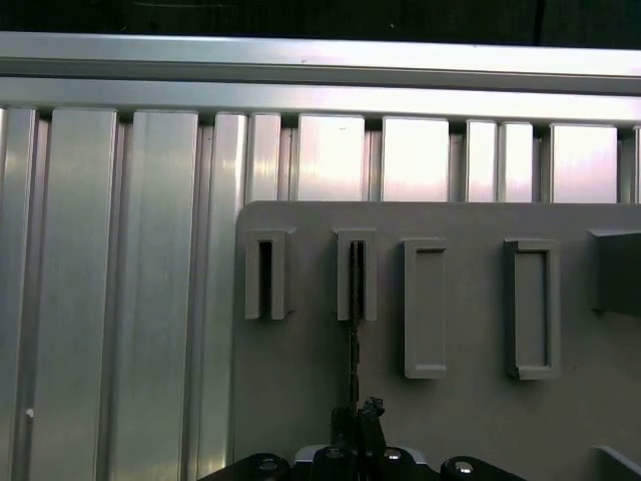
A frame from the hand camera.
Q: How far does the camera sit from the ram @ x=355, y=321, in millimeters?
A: approximately 159 millimeters
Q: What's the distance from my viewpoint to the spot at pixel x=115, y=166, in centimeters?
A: approximately 19 centimeters
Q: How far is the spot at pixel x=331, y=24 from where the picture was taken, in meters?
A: approximately 1.01 meters
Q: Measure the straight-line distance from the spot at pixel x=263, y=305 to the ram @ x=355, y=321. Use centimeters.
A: approximately 4 centimeters
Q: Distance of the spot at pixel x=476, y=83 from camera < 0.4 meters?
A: yes
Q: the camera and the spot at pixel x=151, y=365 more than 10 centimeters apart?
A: yes
